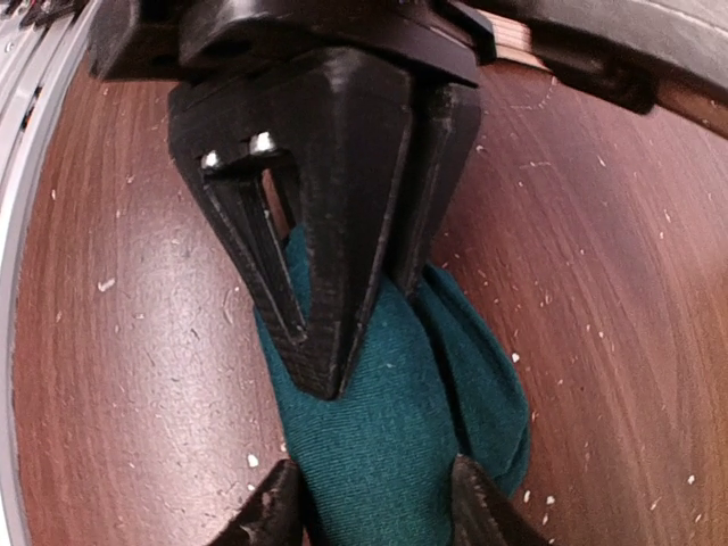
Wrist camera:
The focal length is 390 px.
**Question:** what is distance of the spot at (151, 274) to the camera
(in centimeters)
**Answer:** 12.9 cm.

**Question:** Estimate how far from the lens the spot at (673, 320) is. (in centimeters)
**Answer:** 13.8 cm.

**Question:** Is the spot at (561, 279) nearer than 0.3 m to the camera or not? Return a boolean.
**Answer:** True

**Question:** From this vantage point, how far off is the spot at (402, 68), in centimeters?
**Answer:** 6.7 cm.

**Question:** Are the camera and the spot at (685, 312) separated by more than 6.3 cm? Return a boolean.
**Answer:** True

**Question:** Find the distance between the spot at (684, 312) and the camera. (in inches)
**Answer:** 5.5 in.

